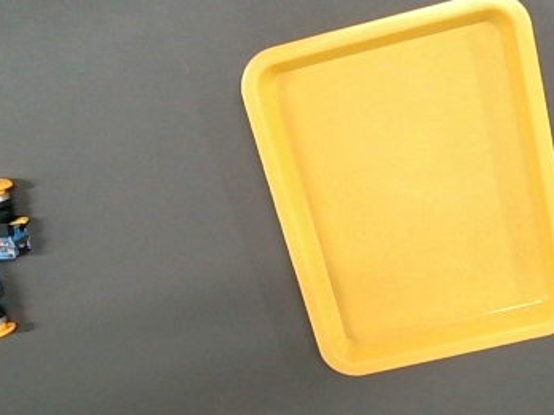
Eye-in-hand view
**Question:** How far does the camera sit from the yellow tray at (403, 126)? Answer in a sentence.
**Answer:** The z-distance from the camera to the yellow tray at (403, 126) is 59.7 cm.

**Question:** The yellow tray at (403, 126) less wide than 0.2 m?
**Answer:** No.

